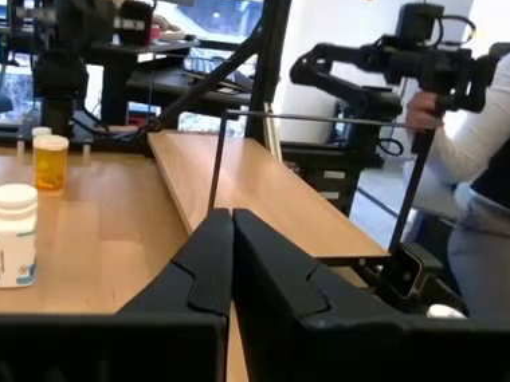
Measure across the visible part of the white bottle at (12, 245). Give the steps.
Actual size ≈ 9.1 cm
Endpoints: (12, 184), (12, 287)
Size in pixels = 287 - 184 = 103 px
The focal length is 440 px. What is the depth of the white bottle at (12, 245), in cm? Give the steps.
Distance = focal length · actual size / size in pixels = 440 · 9.1 / 103 = 38.9 cm
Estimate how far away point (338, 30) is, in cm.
267.9
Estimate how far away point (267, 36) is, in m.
0.747
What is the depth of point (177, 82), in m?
1.148
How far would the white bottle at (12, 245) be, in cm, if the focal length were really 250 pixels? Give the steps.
Distance = focal length · actual size / size in pixels = 250 · 9.1 / 103 = 22.1 cm
